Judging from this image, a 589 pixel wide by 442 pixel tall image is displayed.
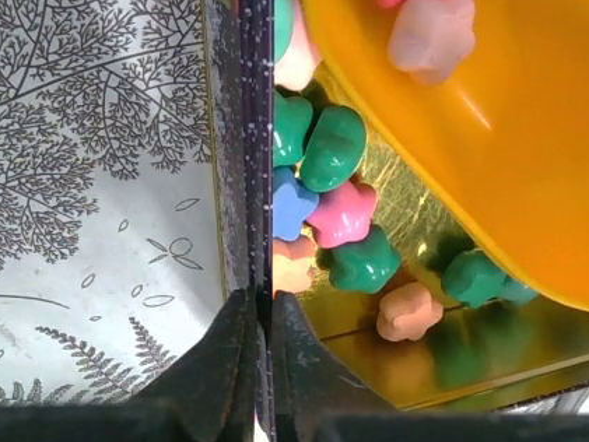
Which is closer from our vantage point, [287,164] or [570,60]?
[570,60]

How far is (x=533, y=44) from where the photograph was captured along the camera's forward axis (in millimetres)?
141

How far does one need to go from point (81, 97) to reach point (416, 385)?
0.138m

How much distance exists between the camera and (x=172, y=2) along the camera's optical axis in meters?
0.149

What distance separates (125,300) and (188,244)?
0.027m

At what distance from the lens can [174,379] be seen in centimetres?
8.8

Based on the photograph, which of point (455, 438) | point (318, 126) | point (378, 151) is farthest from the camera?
point (378, 151)

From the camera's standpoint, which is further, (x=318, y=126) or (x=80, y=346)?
(x=80, y=346)

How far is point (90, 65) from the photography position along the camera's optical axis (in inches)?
5.91

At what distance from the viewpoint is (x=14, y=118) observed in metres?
0.150

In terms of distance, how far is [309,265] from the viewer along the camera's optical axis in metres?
0.182

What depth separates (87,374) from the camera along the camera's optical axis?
0.649ft

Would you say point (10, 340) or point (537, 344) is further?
point (537, 344)

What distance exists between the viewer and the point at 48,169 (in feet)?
0.523

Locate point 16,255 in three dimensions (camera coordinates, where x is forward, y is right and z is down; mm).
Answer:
(168, -79, 10)

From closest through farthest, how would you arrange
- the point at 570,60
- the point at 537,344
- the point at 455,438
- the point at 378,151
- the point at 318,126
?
the point at 455,438 < the point at 570,60 < the point at 318,126 < the point at 378,151 < the point at 537,344

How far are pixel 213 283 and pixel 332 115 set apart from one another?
0.230 feet

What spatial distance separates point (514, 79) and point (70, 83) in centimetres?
10.9

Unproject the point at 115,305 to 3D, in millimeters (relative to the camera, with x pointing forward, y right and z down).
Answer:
(188, -57, 27)

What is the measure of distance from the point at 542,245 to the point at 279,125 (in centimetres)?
7.1

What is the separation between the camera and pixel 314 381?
0.088 metres

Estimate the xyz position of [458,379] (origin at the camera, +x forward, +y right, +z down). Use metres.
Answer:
(0.202, 0.055, 0.053)

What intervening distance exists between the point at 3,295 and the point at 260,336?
0.095 m
